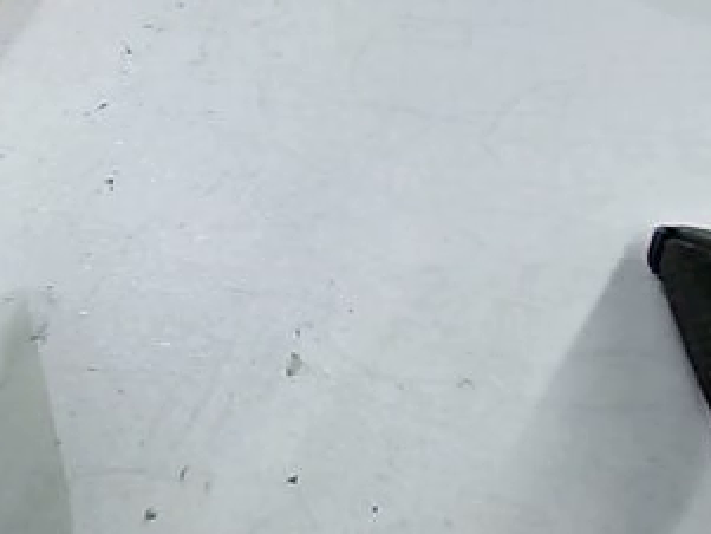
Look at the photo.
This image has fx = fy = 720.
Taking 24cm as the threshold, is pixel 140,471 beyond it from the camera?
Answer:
no
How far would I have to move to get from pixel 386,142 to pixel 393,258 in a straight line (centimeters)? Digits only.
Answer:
1.9
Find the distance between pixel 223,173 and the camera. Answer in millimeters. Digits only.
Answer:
107
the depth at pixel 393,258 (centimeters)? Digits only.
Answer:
10.1
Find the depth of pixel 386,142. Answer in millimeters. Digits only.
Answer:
108
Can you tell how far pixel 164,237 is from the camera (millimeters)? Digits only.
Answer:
104
